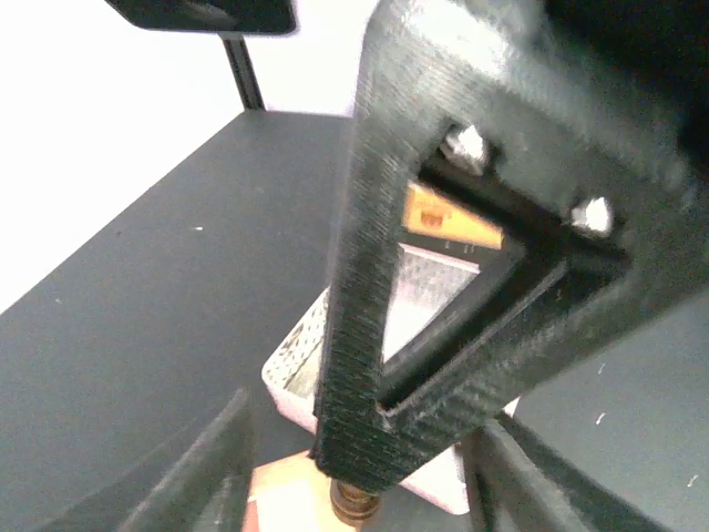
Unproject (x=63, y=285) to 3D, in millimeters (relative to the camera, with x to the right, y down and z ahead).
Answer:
(-350, 19, 514)

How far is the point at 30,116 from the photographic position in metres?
0.509

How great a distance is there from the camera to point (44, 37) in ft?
1.660

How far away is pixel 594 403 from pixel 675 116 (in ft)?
1.053

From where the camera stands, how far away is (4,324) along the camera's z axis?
0.480 meters

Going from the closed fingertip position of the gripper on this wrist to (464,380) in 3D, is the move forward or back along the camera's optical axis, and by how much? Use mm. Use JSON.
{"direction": "back", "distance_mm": 18}

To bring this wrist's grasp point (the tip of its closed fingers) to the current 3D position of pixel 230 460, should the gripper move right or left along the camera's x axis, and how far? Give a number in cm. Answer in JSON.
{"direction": "left", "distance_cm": 2.6}

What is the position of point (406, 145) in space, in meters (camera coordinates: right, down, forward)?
(0.007, -0.018, 0.063)

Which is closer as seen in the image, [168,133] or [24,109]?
[24,109]

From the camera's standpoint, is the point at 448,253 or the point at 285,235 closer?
the point at 448,253

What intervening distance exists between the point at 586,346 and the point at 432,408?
28mm

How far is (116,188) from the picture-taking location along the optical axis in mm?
627

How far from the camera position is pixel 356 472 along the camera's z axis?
0.283 feet

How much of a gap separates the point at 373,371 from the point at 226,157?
66.3cm

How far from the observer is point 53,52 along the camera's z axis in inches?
20.37

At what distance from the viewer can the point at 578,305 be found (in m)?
0.070

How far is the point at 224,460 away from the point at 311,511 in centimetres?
22.7

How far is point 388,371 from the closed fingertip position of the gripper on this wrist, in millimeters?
12

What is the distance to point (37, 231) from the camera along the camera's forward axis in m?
0.541

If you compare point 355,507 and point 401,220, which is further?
point 355,507

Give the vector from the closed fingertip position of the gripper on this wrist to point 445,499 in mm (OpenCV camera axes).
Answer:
(57, 114, 180)

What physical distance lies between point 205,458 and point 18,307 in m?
0.560

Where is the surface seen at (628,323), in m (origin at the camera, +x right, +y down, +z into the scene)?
(0.043, 0.009, 0.069)

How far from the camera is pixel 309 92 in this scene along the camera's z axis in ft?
2.528

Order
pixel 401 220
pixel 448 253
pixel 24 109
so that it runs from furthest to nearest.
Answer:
pixel 24 109, pixel 448 253, pixel 401 220

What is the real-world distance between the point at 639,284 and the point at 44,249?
66.1 centimetres

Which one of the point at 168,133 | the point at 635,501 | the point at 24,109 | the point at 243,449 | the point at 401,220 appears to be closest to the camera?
the point at 401,220
